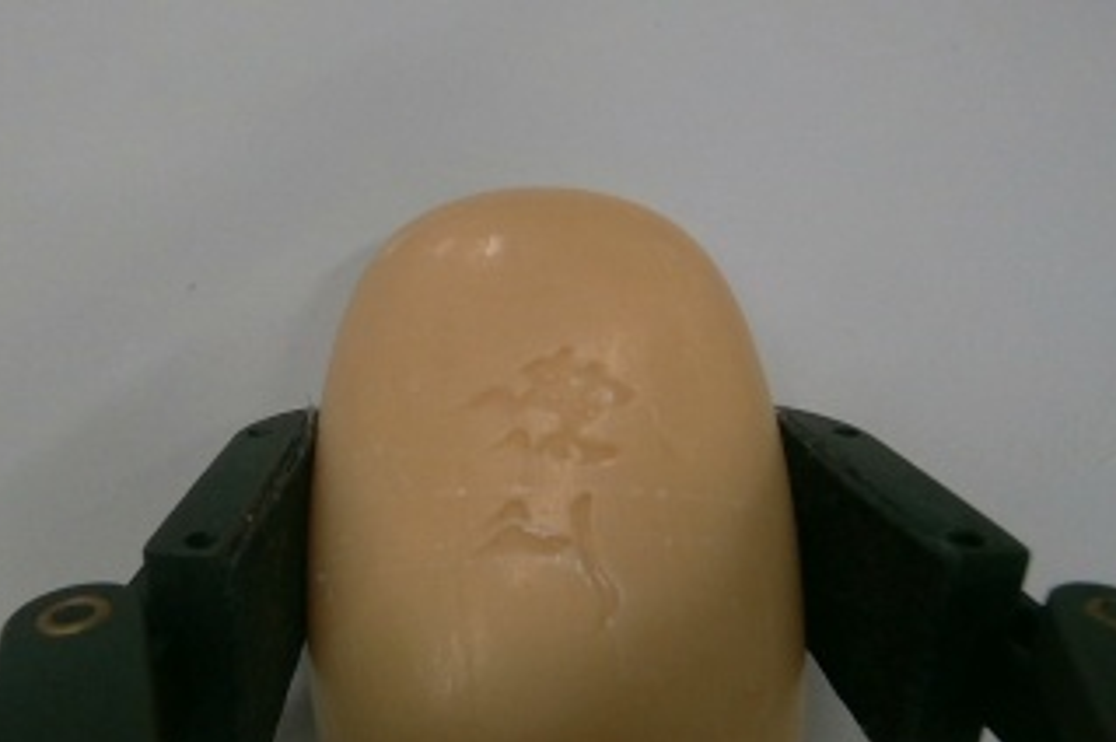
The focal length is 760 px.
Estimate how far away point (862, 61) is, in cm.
13.9
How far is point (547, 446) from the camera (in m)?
0.08
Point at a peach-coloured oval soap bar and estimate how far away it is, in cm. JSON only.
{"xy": [558, 596], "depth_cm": 7.0}
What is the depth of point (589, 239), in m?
0.09
